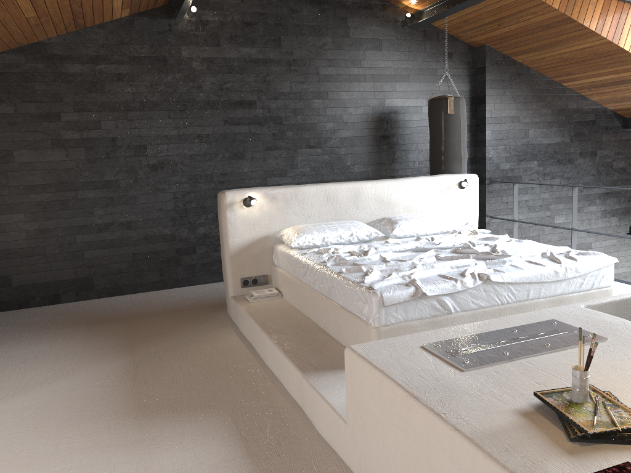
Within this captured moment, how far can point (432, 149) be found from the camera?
6.29 meters

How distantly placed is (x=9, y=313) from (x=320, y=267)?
3399mm

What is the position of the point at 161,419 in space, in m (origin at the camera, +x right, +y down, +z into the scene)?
(-0.85, 1.01, 3.01)

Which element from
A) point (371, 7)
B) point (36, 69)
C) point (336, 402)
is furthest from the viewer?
point (371, 7)

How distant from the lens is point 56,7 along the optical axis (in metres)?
4.36

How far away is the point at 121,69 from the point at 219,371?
344 cm

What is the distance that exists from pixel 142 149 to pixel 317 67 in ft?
7.19

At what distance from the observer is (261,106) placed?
6.09m

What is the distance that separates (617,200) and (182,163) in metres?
6.25

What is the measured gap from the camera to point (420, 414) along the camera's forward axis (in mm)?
1803

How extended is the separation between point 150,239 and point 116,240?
35 centimetres

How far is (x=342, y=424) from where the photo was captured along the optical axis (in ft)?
8.16

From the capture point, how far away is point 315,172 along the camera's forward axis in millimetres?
6438

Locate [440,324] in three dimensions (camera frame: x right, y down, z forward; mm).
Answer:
(719, 516, 3151)

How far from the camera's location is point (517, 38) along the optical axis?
645cm

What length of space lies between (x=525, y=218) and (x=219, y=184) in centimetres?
419

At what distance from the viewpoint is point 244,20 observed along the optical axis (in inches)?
232

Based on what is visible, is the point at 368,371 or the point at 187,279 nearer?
the point at 368,371

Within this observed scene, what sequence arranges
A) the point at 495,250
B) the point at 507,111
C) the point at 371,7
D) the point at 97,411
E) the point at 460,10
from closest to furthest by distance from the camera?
the point at 97,411 < the point at 495,250 < the point at 460,10 < the point at 371,7 < the point at 507,111

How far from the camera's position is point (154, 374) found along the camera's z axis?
11.9ft

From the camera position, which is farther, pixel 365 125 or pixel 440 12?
pixel 365 125

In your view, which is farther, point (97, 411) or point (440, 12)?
point (440, 12)

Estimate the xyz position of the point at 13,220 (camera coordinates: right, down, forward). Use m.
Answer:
(-2.93, -0.15, 5.30)
